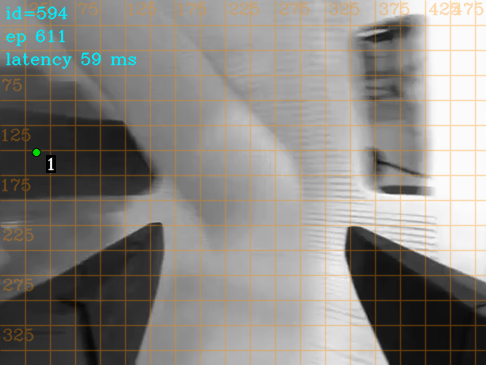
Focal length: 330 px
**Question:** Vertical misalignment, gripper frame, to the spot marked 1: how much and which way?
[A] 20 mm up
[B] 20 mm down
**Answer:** A

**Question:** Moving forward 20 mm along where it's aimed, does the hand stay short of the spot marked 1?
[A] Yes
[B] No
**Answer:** A

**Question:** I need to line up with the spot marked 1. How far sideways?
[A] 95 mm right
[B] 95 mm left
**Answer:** B

